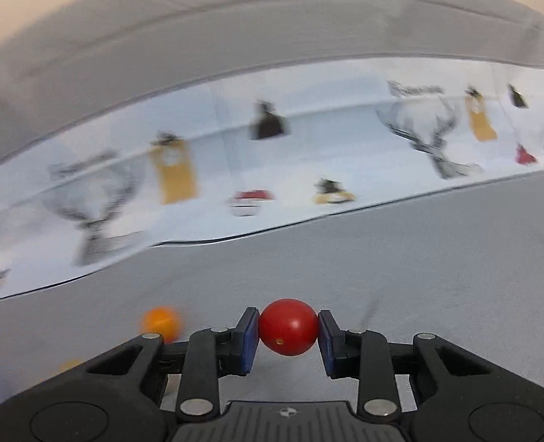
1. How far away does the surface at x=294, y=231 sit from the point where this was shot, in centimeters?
It's about 39.9cm away.
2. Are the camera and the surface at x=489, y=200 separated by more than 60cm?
nope
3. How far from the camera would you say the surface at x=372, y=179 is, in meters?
I'd say 0.490m.
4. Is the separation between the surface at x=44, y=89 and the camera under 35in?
yep
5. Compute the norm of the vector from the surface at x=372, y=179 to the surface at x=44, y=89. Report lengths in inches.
Roughly 23.6in in a straight line.
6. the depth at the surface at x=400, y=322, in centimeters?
Its depth is about 25.8cm.
